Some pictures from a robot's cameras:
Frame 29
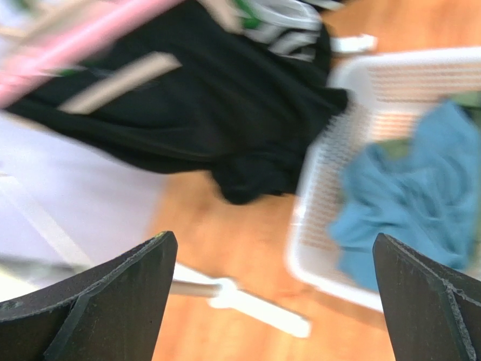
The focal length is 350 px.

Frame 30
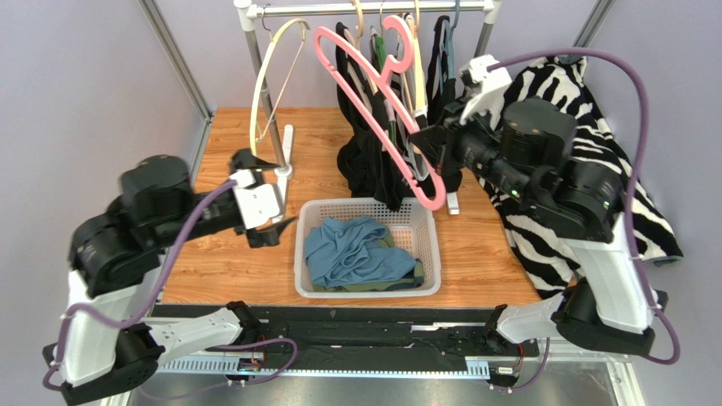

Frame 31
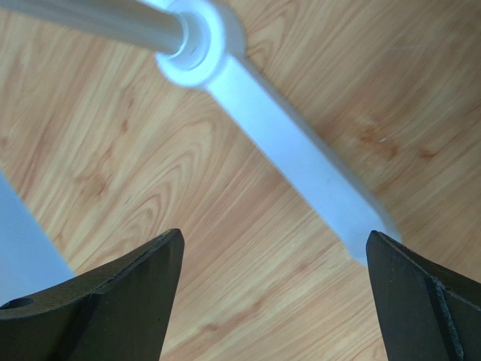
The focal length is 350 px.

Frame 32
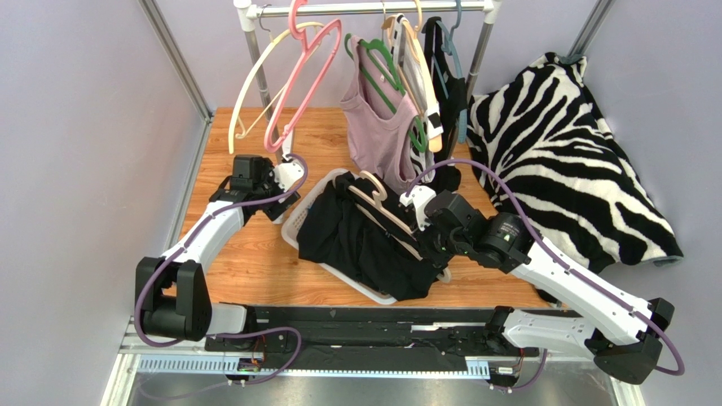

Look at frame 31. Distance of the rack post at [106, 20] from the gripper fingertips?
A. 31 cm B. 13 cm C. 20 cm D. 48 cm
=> B.
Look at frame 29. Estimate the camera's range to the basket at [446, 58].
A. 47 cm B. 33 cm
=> A.
